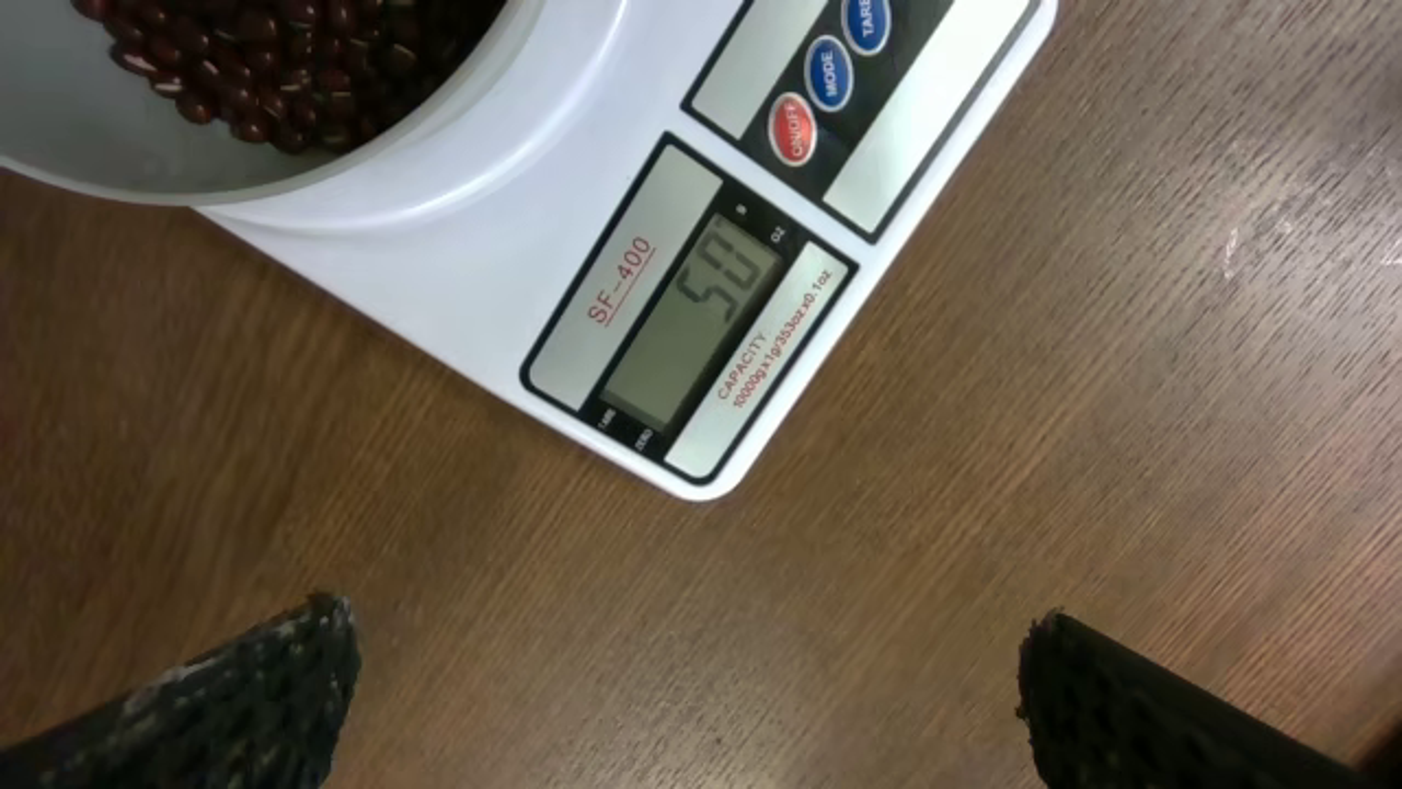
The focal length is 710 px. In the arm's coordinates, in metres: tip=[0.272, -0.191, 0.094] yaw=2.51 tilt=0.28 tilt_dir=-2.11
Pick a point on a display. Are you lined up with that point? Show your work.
Display: at (708, 303)
Where the gripper would land: (709, 468)
Offset right in the image ~ 0.000 m
Offset up in the image ~ 0.042 m
Image right, in the arm's axes = (cos(yaw), sin(yaw)) = (cos(2.51), sin(2.51)) = (-0.807, 0.590)
Image up, in the arm's axes = (-sin(yaw), cos(yaw)) = (-0.590, -0.807)
Move = offset right * image right + offset up * image up = 0.000 * (-0.807, 0.590) + 0.042 * (-0.590, -0.807) = (-0.025, -0.034) m
Goal = tip + move = (0.272, -0.191) + (-0.025, -0.034) = (0.247, -0.225) m
Length of the move = sqrt((-0.025)**2 + (-0.034)**2) = 0.042 m
Lined up (within 0.02 m)? 0.042 >= 0.02, so no
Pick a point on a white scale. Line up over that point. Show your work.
White scale: at (625, 239)
Where the gripper would land: (709, 468)
Offset right in the image ~ -0.019 m
Offset up in the image ~ 0.057 m
Image right, in the arm's axes = (cos(yaw), sin(yaw)) = (cos(2.51), sin(2.51)) = (-0.807, 0.590)
Image up, in the arm's axes = (-sin(yaw), cos(yaw)) = (-0.590, -0.807)
Move = offset right * image right + offset up * image up = -0.019 * (-0.807, 0.590) + 0.057 * (-0.590, -0.807) = (-0.018, -0.057) m
Goal = tip + move = (0.272, -0.191) + (-0.018, -0.057) = (0.254, -0.248) m
Length of the move = sqrt((-0.018)**2 + (-0.057)**2) = 0.060 m
Lined up already (within 0.02 m)? 0.060 >= 0.02, so no
